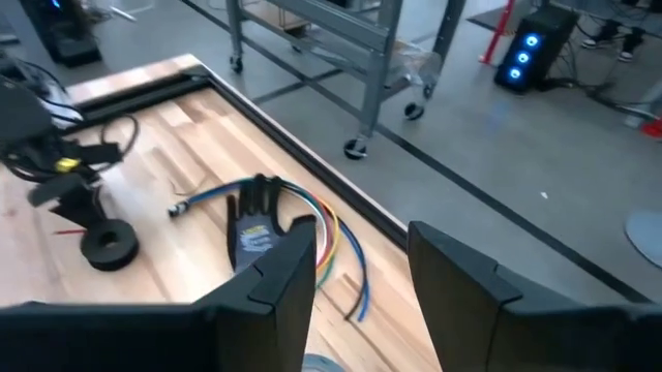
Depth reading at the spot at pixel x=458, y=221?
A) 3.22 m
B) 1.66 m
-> B
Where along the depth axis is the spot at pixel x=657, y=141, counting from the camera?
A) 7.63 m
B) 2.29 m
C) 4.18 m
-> B
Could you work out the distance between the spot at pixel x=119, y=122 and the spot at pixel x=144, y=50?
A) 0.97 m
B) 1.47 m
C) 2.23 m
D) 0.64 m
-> C
